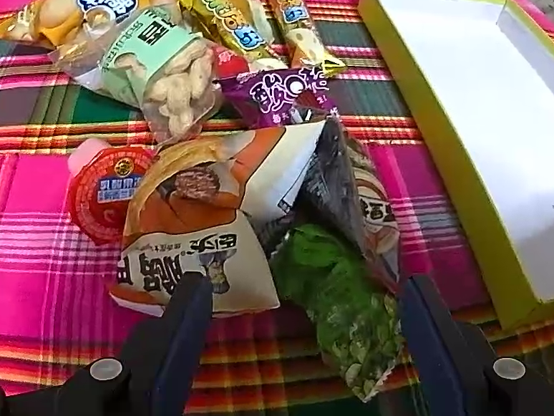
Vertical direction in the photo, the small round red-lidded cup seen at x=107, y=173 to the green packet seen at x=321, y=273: down.
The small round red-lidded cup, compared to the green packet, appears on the left side in the image.
